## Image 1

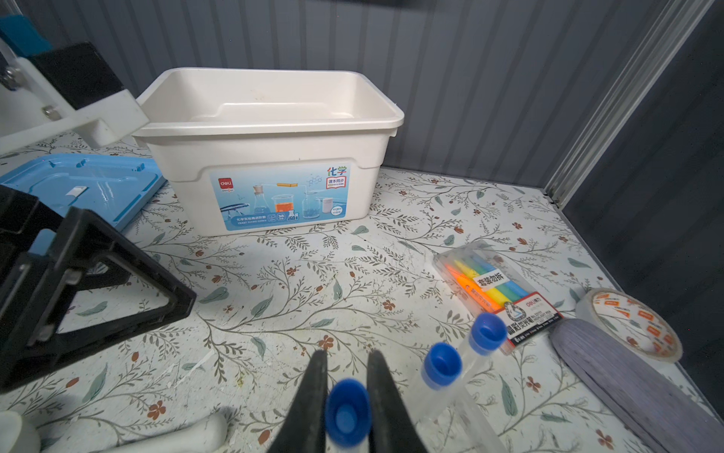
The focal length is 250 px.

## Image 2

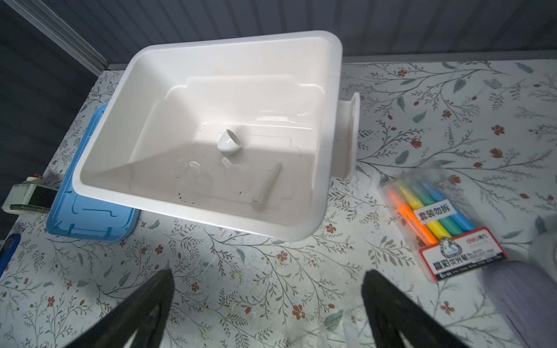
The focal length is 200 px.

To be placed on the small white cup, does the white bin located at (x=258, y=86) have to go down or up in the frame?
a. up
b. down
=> b.
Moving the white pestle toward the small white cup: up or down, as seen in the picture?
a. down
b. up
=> b.
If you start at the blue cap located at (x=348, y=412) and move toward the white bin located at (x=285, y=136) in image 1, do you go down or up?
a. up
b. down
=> a.
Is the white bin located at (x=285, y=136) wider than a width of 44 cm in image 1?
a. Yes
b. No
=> b.
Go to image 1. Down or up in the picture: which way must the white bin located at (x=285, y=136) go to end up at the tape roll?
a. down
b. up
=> a.
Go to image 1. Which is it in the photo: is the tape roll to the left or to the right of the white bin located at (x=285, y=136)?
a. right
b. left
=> a.
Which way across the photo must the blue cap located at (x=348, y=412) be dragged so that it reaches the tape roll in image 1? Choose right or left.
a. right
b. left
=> a.
